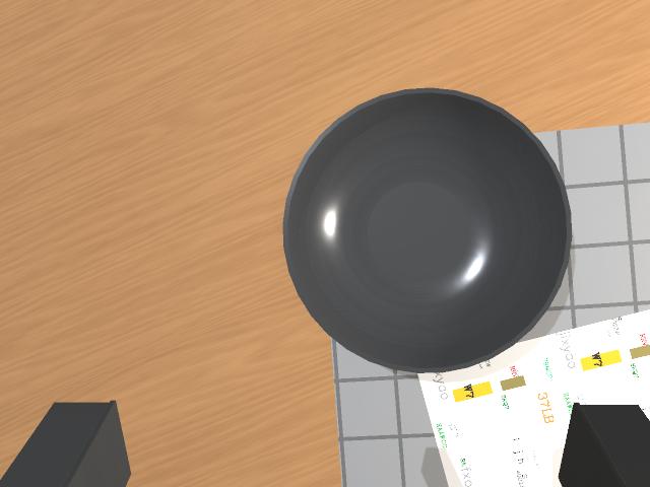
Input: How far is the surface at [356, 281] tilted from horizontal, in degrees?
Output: around 32 deg
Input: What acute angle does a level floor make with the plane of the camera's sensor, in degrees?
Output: around 5 deg
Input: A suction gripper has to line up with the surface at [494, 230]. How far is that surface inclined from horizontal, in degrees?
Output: around 30 deg
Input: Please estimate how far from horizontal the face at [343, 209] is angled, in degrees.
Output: around 32 deg
